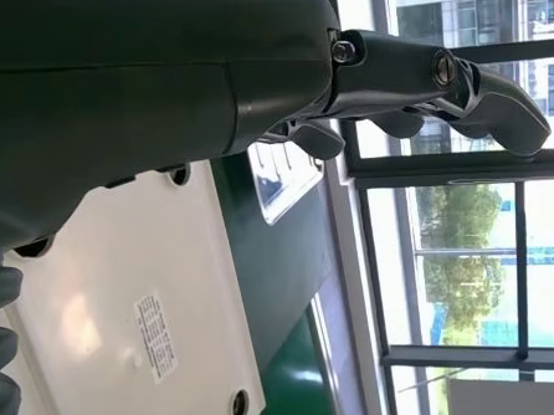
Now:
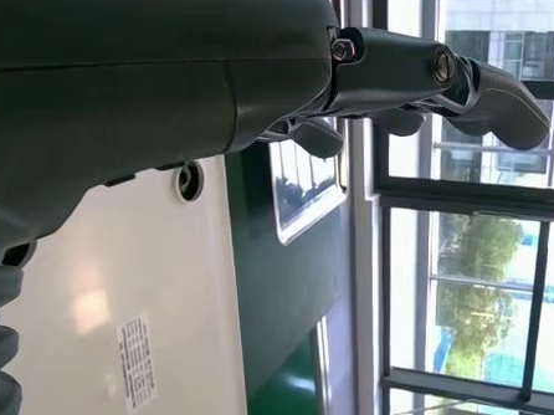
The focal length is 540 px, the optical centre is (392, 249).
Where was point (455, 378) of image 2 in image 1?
[453, 347]
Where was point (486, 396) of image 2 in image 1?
[485, 360]
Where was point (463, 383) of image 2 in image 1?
[462, 350]
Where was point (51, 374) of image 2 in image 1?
[84, 348]
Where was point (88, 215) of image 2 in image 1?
[94, 204]
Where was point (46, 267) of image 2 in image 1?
[66, 253]
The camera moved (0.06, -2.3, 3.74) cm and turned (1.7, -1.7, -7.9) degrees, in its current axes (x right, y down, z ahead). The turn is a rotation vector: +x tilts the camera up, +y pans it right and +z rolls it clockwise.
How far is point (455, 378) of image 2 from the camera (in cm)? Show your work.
Same point in image 1: (453, 347)
Lens distortion: small
With the camera's turn undone = (453, 347) rotated by (-1.7, 1.7, 7.9) degrees = (454, 373)
Disparity in y = 373 − 378 = -5 px, too small to triangulate
Depth ≈ 341.2 cm
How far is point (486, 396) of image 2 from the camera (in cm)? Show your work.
Same point in image 1: (485, 360)
Lens distortion: small
With the camera's turn undone = (485, 360) rotated by (-1.7, 1.7, 7.9) degrees = (485, 390)
Disparity in y = 390 − 396 = -6 px, too small to triangulate
Depth ≈ 331.9 cm
